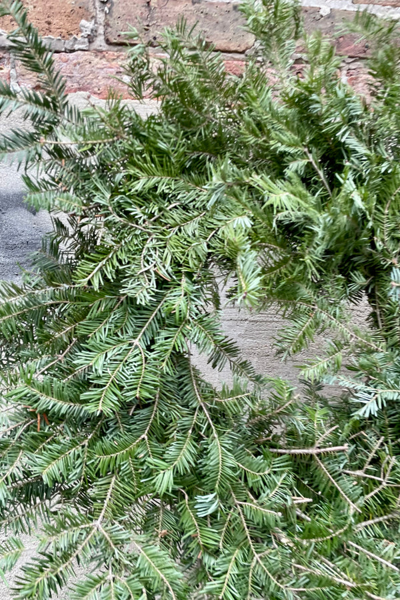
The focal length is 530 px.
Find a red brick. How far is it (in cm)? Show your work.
Pixel: (85, 73)
Edges: (17, 71), (123, 73)
Apparent size = sqrt((123 - 17)**2 + (73 - 71)**2) = 106 px
Real size ~ 14.6 cm
Depth = focal length * real size / apparent size = 530 * 14.6 / 106 = 73.0 cm
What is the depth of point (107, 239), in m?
0.467
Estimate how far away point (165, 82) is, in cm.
47.2
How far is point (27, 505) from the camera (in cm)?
49.4
